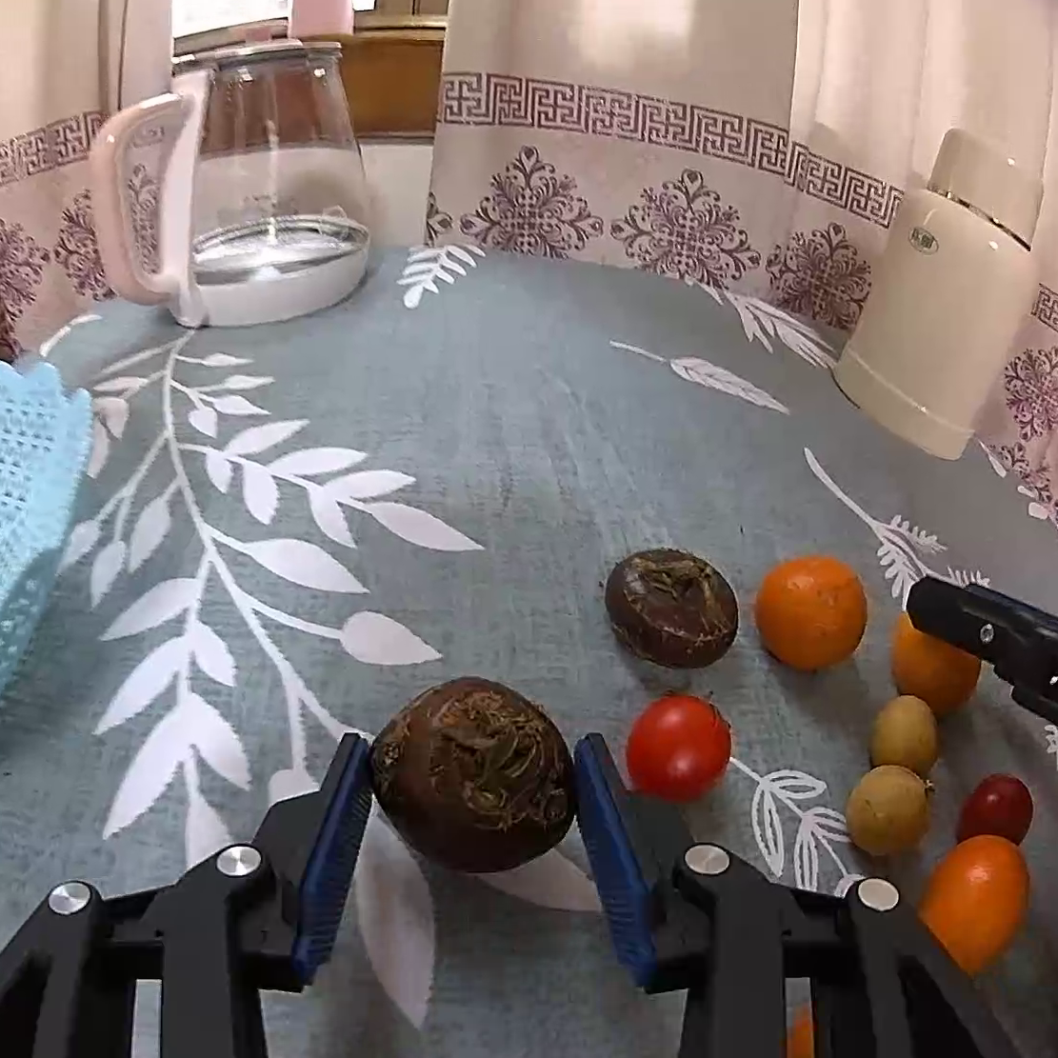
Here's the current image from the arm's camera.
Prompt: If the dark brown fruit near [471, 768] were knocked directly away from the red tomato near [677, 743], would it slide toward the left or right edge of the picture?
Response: Left

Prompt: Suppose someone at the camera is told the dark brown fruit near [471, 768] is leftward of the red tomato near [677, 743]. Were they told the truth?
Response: Yes

